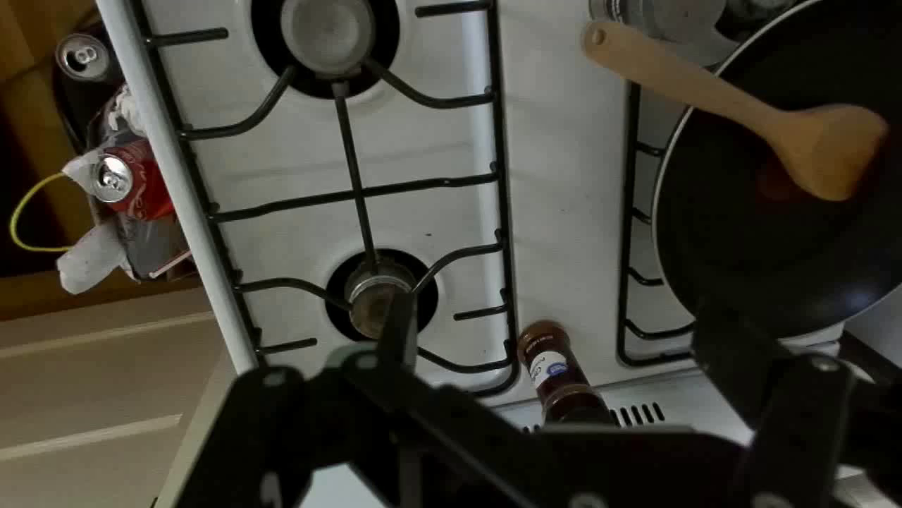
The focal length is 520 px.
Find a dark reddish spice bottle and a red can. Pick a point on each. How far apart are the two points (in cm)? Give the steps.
Dark reddish spice bottle: pixel (553, 367), depth ≈ 43.1 cm
Red can: pixel (144, 186), depth ≈ 57.2 cm
Gap across the image ≈ 45.9 cm
Depth gap = 57.2 - 43.1 = 14.1 cm
Straight-line distance = sqrt(gap across the image^2 + depth gap^2) = sqrt(45.9^2 + 14.1^2) = 48.0 cm
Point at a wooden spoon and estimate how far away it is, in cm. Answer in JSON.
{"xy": [824, 152], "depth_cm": 37.3}
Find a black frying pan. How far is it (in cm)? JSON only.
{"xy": [762, 261], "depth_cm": 44.5}
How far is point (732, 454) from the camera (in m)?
0.090
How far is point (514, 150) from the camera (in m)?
0.400
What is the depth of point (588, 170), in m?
0.416
